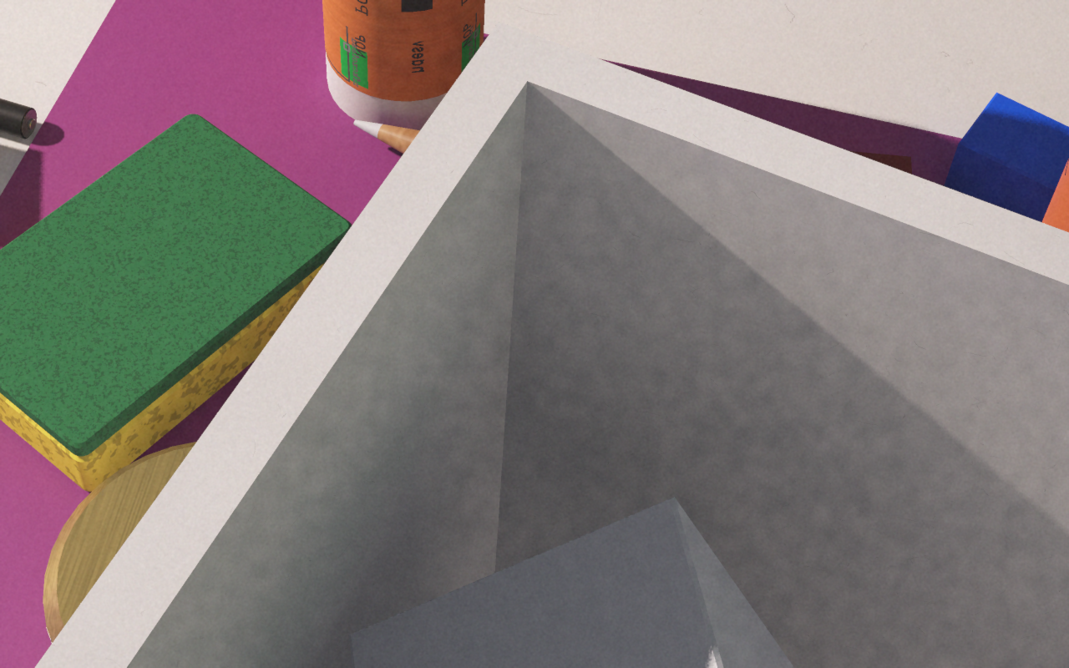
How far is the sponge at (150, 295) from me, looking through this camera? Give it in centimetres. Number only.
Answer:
52.8
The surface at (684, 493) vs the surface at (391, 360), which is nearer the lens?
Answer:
surface at (391, 360)
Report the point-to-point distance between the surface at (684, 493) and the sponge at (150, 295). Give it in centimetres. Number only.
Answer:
20.5
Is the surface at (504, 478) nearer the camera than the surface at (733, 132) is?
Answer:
Nope.
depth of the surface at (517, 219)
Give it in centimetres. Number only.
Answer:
34.4
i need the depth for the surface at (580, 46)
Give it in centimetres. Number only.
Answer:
63.8
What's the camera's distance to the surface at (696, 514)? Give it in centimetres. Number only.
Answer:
39.3
